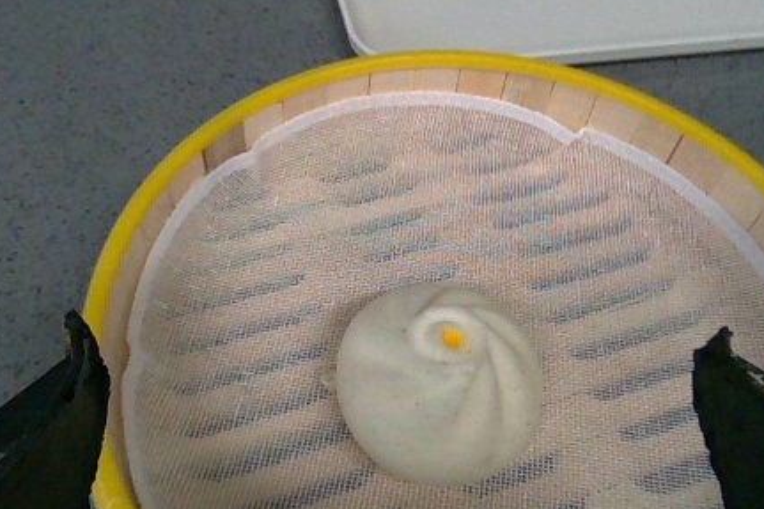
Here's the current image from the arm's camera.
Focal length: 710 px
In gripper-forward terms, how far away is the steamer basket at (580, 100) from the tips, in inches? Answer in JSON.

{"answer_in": 6.7}

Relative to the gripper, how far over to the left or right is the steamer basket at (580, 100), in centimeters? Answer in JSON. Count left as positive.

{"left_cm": -8.4}

